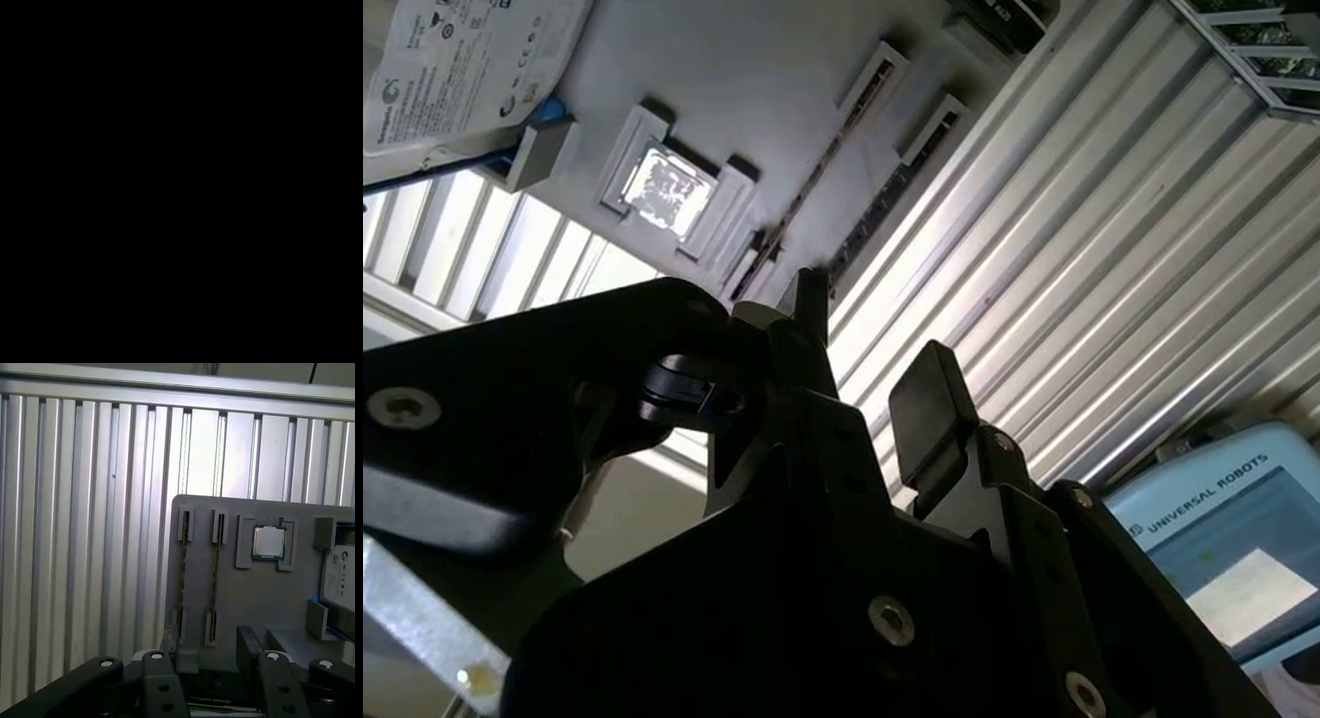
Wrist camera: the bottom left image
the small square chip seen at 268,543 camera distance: 30.6 centimeters
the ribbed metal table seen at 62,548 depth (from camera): 32.6 centimeters
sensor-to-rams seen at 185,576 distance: 32.1 centimeters
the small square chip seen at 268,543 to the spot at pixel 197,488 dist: 9.6 centimeters
